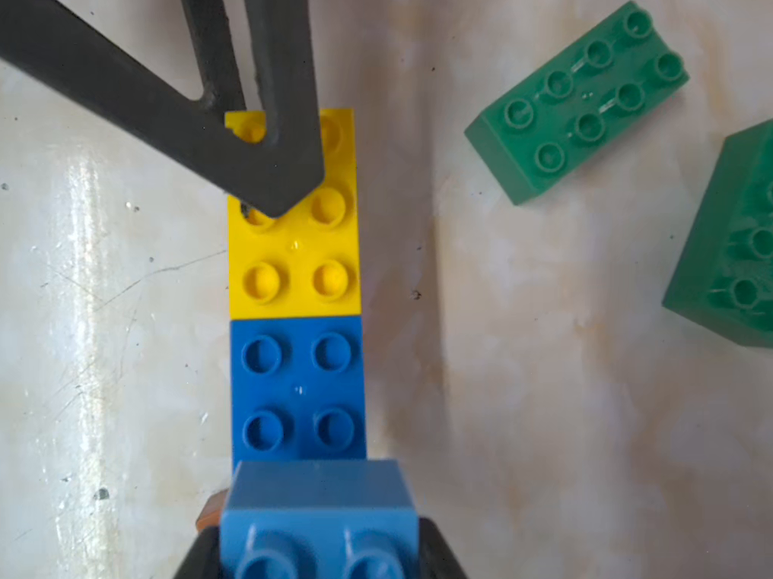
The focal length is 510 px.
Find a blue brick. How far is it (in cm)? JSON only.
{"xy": [295, 357], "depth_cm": 12.1}
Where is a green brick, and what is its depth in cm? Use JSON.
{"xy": [539, 132], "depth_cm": 16.8}
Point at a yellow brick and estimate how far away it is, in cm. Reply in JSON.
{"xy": [290, 255], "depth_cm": 12.2}
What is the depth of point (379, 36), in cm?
18.8
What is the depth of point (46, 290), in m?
0.179
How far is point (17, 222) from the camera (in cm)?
18.1
